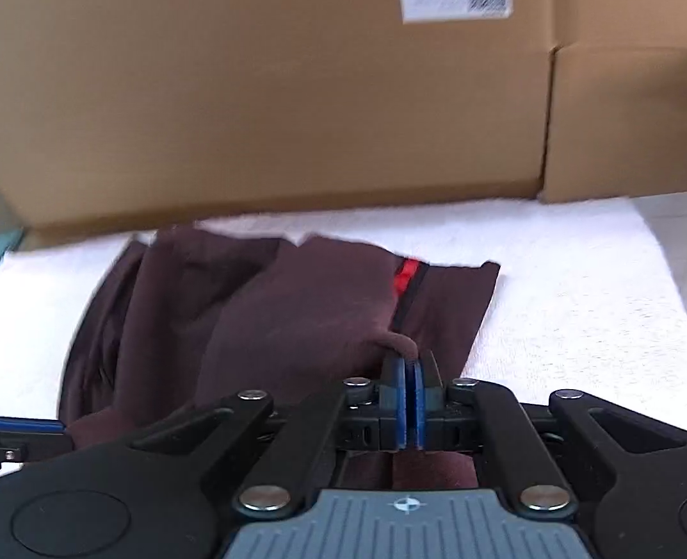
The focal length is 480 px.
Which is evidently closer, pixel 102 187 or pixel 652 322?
pixel 652 322

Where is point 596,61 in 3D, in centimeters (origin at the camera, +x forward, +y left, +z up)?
(28.9, -18.2, 16.1)

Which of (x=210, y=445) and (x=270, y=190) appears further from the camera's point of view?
(x=270, y=190)

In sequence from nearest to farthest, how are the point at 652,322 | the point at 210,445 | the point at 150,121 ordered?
the point at 210,445, the point at 652,322, the point at 150,121

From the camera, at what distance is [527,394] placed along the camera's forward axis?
266 millimetres

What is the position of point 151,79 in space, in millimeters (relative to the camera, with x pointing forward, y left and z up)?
(348, 164, 160)

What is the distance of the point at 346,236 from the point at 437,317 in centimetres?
12.3

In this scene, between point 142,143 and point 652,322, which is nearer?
point 652,322

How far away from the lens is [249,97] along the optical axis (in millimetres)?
354

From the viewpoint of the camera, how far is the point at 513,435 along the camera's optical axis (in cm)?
7.5

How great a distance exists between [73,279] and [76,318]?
0.066 m

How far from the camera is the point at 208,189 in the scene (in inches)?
16.83

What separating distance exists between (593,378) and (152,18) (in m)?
0.403

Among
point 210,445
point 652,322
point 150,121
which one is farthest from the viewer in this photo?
point 150,121

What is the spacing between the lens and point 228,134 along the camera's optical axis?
1.251 ft

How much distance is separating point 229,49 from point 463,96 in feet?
0.595

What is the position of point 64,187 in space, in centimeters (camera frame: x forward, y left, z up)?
(44.3, 30.2, 9.2)

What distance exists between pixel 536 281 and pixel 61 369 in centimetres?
40.8

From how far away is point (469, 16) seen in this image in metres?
0.284

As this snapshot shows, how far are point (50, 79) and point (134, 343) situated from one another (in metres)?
0.254

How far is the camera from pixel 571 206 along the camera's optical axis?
0.371m

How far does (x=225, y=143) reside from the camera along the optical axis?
1.275 feet

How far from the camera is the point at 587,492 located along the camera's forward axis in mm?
66
